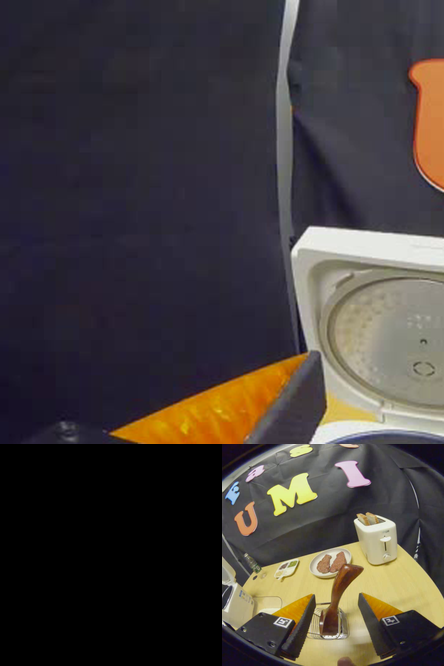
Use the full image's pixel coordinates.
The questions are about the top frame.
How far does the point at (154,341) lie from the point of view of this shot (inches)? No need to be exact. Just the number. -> 40
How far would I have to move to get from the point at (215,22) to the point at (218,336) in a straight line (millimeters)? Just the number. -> 760
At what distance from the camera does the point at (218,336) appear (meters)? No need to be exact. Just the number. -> 1.07
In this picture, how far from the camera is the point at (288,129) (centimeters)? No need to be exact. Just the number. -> 104
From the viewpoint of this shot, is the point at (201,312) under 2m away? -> Yep.
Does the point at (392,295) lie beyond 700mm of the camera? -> Nope.
